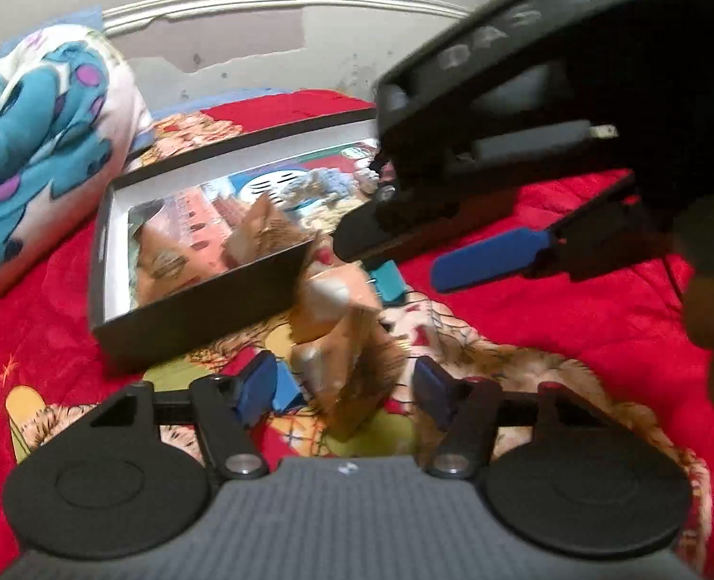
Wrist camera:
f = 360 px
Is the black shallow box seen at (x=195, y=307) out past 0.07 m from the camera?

yes

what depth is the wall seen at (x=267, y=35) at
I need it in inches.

around 39.6 in

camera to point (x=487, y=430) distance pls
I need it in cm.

around 7.3 cm

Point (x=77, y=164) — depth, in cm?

around 25.4 cm

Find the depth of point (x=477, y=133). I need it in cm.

around 6.5 cm

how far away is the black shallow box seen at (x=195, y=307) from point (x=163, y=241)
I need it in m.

around 0.046 m

